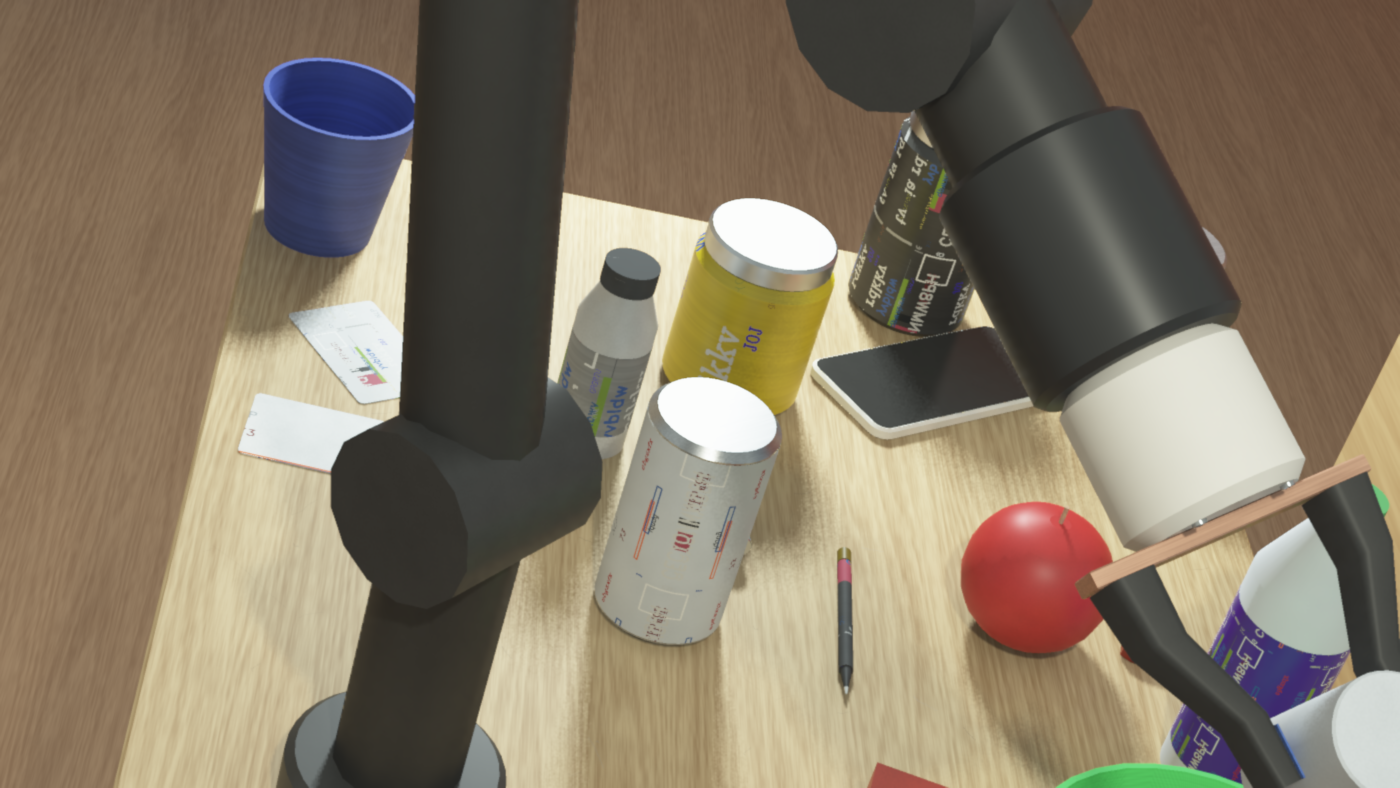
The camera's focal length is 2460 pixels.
Is the bottle at pixel column 613, row 345 in excess of 2 ft from the lens?
1. Yes
2. No
-> 1
In this image, is the point at column 719, row 486 over 9.1 ft away from the camera?
1. Yes
2. No
-> 2
I need the depth offset of the point at column 1324, row 13 relative to the phone at pixel column 924, row 382, please.
1. 3.7 ft
2. 37.9 ft
3. 8.0 ft
4. 17.4 ft
-> 3
I need to know if the pen at pixel column 845, row 616 is closer than 3 ft to the camera.
1. No
2. Yes
-> 1
Is the point at column 1026, row 558 in front of the point at column 1081, row 481, as seen from the camera?
1. Yes
2. No
-> 1
